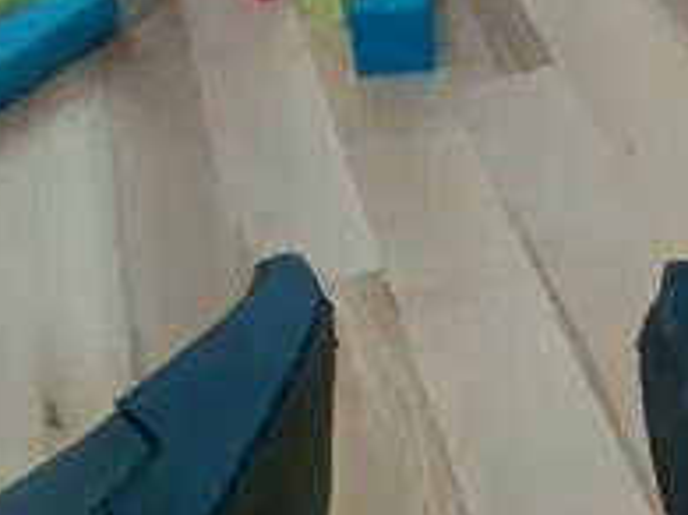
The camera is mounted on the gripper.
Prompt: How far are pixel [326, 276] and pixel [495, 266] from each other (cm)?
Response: 5.2 centimeters.

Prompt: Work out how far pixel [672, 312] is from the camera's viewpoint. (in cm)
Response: 9.7 centimeters.

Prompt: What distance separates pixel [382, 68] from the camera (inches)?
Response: 16.5 inches.

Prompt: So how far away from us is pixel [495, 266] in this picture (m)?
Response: 0.352 meters.

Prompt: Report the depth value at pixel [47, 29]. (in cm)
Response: 43.0 centimeters.

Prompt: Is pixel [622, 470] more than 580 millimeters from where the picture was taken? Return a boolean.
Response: False

